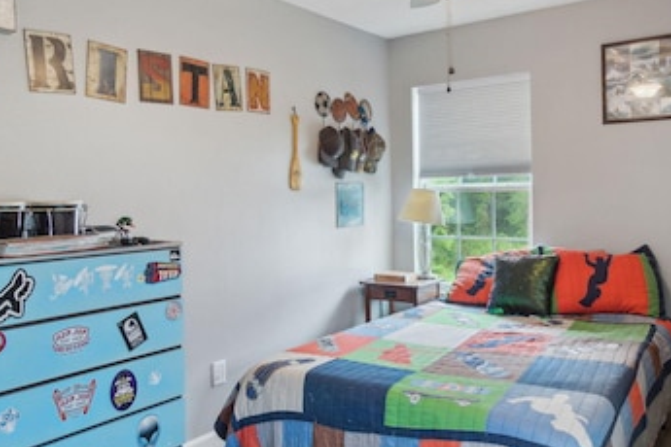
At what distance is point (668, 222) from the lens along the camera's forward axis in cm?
333

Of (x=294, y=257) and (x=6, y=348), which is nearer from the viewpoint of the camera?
(x=6, y=348)

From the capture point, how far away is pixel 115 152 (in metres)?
2.76

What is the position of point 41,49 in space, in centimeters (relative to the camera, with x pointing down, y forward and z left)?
(-73, 247, 120)

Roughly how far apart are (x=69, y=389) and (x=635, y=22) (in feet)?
11.4

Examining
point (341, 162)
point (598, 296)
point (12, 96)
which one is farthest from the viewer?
point (341, 162)

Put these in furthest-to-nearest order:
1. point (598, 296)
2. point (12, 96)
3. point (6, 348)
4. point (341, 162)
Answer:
point (341, 162) > point (598, 296) > point (12, 96) > point (6, 348)

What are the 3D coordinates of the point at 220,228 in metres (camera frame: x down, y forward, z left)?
(0.02, 3.25, 0.61)

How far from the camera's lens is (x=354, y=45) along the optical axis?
13.6 feet

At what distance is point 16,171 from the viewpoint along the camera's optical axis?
2.43m

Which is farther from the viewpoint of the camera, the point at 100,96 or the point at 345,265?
the point at 345,265

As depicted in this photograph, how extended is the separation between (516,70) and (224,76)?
6.39 feet

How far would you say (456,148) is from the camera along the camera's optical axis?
4.23 m

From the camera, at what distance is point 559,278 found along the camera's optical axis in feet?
11.1

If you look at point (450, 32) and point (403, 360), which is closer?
point (403, 360)

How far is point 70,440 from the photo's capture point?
2205 millimetres

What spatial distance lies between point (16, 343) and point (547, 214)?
3.05 metres

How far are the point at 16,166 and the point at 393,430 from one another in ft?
5.88

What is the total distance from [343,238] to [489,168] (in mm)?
1143

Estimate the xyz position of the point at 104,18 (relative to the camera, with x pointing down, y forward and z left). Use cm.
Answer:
(-94, 269, 104)

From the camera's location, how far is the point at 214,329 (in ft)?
10.6

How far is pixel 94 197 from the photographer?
269cm

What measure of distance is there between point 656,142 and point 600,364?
1.63 meters
